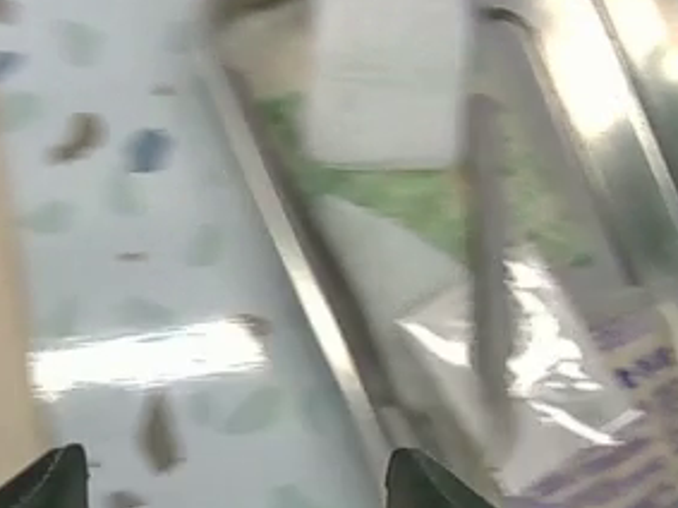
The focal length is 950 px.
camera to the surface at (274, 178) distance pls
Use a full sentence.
In this image, the depth of the surface at (274, 178) is roughly 27.5 cm.
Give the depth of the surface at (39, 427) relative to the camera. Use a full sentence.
The surface at (39, 427) lies at roughly 27.8 cm from the camera.
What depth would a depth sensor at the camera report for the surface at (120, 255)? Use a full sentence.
The distance between the lens and the surface at (120, 255) is 29.5 cm.
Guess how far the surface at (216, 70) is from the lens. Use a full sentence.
In camera coordinates, the surface at (216, 70) has a depth of 27.0 cm.
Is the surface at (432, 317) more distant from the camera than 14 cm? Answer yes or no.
Yes
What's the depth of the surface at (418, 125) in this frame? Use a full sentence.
The distance between the lens and the surface at (418, 125) is 29.0 cm.
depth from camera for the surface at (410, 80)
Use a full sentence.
The camera sees the surface at (410, 80) at a depth of 29.2 cm.
